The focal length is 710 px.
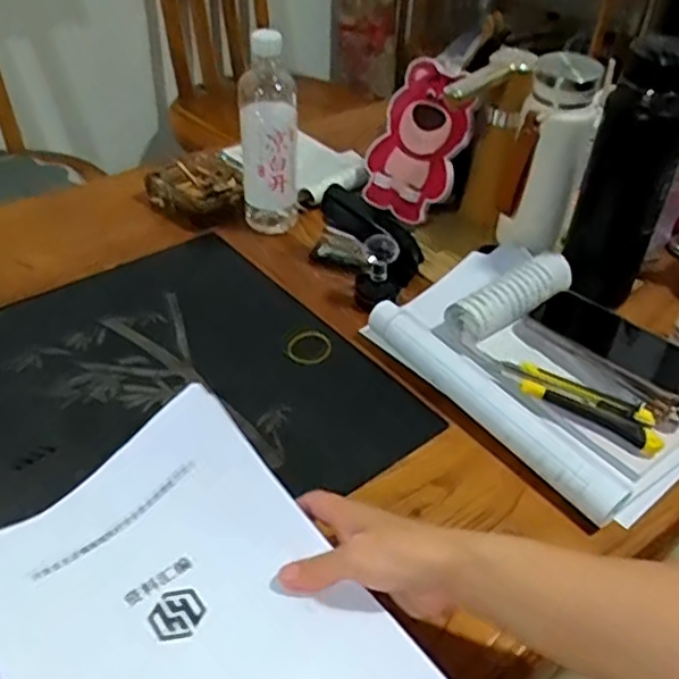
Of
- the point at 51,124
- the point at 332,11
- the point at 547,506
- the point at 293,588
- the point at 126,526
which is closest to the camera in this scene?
the point at 293,588

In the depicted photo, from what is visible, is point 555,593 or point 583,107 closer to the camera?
point 555,593

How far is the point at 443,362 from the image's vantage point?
2.137 feet

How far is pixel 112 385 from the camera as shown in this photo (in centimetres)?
67.9

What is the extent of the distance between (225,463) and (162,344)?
0.240 meters

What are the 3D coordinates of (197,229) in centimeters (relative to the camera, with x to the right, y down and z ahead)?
(-17.7, -13.6, 88.6)

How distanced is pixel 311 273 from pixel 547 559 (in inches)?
18.79

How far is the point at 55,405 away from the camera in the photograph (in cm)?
65.1

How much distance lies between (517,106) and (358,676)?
0.640 m

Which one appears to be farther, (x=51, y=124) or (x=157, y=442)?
(x=51, y=124)

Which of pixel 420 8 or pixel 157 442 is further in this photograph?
pixel 420 8

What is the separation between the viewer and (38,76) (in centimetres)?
165.8

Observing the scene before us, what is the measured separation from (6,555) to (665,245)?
810 millimetres

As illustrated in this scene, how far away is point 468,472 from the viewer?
59.6 centimetres

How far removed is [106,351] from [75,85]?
1384 millimetres

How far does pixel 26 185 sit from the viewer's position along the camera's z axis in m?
1.369

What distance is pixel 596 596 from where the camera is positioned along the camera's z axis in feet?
1.276

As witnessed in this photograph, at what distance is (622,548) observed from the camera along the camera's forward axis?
543 mm

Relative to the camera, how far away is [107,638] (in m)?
0.448

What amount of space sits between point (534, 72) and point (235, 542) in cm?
58.4

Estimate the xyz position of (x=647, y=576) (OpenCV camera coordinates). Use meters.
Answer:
(0.171, 0.131, 0.387)

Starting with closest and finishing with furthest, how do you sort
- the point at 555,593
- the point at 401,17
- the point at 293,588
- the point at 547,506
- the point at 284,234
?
1. the point at 555,593
2. the point at 293,588
3. the point at 547,506
4. the point at 284,234
5. the point at 401,17

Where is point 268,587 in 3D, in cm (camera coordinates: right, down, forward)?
(-4.7, 16.3, 46.3)
